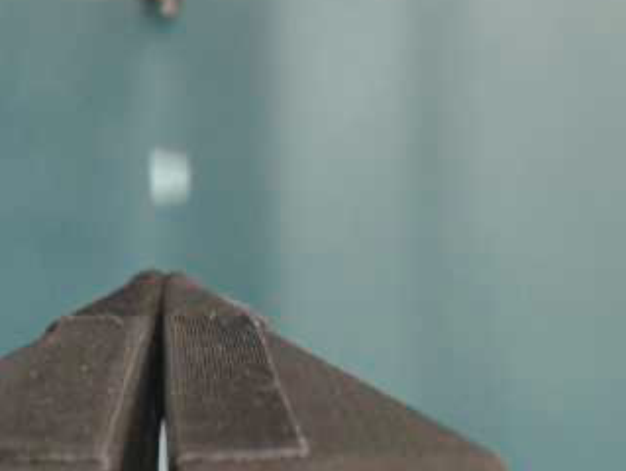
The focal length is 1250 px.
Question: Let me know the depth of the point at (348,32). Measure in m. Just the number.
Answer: 0.355

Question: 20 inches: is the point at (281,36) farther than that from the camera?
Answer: no

